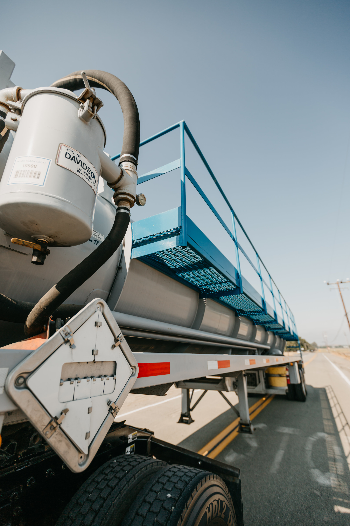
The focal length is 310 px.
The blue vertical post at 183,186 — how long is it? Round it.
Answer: 1.0 metres
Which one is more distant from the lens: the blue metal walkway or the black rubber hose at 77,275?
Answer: The blue metal walkway
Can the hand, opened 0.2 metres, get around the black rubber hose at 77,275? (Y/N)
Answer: Y
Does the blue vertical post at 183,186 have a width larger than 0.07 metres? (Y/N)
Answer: N
